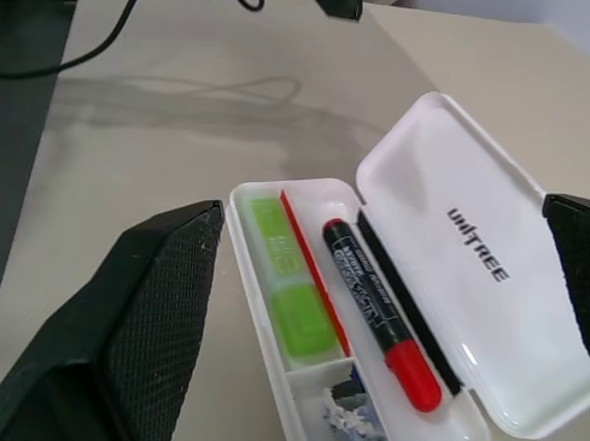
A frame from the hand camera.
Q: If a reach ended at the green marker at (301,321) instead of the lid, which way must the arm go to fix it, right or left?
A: right
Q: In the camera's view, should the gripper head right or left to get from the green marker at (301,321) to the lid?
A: right
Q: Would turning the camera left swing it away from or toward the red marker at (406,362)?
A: away from
